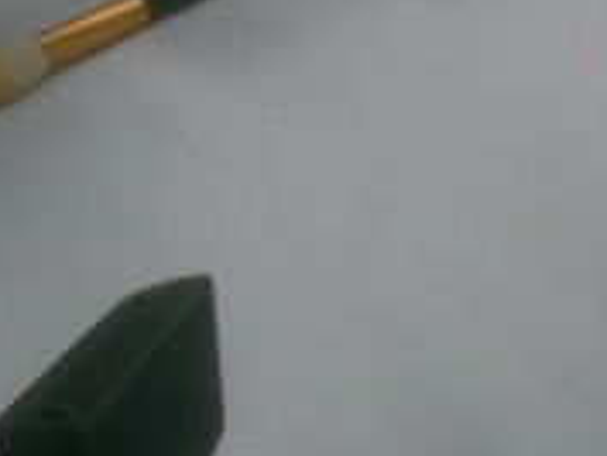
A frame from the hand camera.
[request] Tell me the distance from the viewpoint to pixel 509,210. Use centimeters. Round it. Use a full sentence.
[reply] The z-distance from the camera to pixel 509,210 is 22 centimeters.
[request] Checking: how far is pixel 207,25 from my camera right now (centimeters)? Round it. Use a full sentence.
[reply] Along the camera's viewing axis, pixel 207,25 is 33 centimeters out.
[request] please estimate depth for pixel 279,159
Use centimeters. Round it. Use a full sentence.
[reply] From the viewpoint of this photo, pixel 279,159 is 26 centimeters away.
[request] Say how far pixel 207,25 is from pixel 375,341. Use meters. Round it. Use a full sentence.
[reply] Pixel 375,341 lies at a distance from pixel 207,25 of about 0.18 meters.
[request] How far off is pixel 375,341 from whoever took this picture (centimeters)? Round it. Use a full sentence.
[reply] In camera coordinates, pixel 375,341 has a depth of 20 centimeters.
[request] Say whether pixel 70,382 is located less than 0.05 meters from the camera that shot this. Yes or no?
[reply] No
